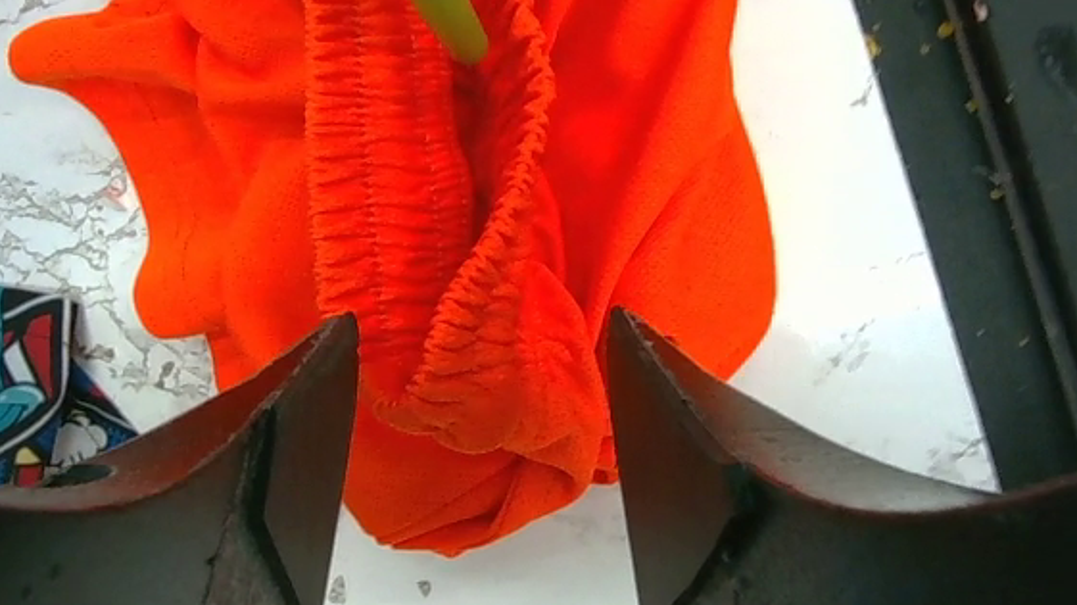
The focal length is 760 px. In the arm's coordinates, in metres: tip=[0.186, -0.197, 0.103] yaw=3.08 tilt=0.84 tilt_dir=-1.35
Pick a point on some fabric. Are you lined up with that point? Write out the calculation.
Fabric: pixel (323, 168)
Going straight down, the gripper lands at: (507, 314)
Offset right in the image ≈ -0.040 m
Offset up in the image ≈ 0.033 m
Image right, in the arm's axes = (cos(yaw), sin(yaw)) = (cos(3.08), sin(3.08)) = (-0.998, 0.062)
Image up, in the arm's axes = (-sin(yaw), cos(yaw)) = (-0.062, -0.998)
Move = offset right * image right + offset up * image up = -0.040 * (-0.998, 0.062) + 0.033 * (-0.062, -0.998) = (0.038, -0.035) m
New position = tip + move = (0.186, -0.197) + (0.038, -0.035) = (0.224, -0.232) m
Distance to move = sqrt(0.038^2 + (-0.035)^2) = 0.052 m
Lined up (within 0.02 m)? 0.052 >= 0.02, so no
